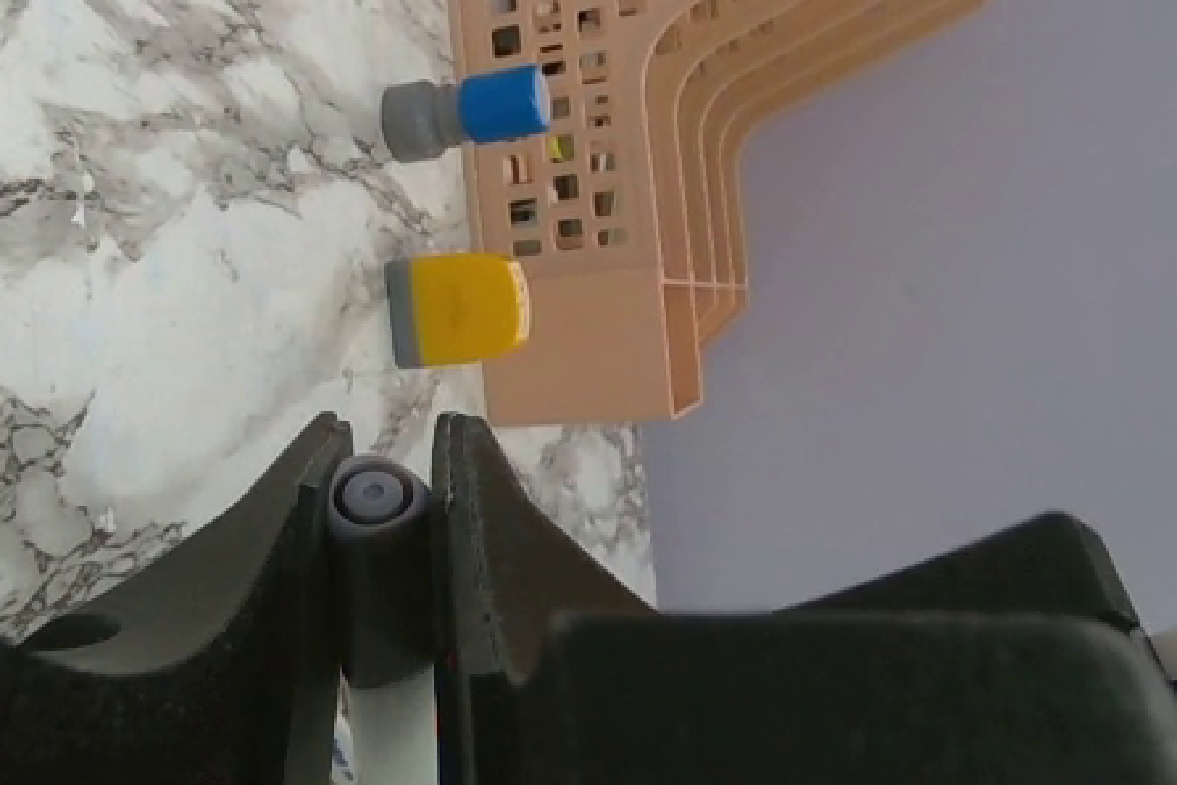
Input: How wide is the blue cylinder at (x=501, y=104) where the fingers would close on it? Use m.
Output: around 0.036 meters
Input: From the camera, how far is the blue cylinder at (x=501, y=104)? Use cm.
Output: around 40.3 centimeters
